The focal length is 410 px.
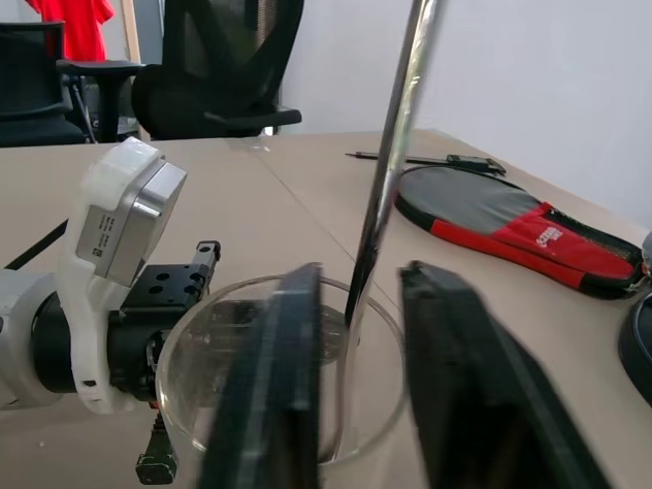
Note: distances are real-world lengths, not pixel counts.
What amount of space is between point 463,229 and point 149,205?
0.340m

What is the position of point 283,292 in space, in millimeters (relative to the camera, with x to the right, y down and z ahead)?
(-8, 9, 76)

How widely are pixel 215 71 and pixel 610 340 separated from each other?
3.434 ft

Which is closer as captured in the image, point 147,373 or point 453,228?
point 147,373

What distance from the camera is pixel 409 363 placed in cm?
8.2

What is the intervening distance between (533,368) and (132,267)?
12.7 centimetres

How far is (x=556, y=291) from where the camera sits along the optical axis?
1.221ft

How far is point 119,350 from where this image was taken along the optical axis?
156 millimetres

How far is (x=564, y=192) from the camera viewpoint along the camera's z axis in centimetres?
60.5

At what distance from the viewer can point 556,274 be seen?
0.377 m

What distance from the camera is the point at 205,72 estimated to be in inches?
42.51

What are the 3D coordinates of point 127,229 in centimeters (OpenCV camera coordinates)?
(-6.5, -0.5, 13.3)

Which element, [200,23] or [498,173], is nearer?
[498,173]

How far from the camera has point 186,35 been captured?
3.509ft

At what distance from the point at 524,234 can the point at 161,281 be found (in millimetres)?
358

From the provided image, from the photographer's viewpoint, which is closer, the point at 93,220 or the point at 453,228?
the point at 93,220

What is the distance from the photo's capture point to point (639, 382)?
278mm
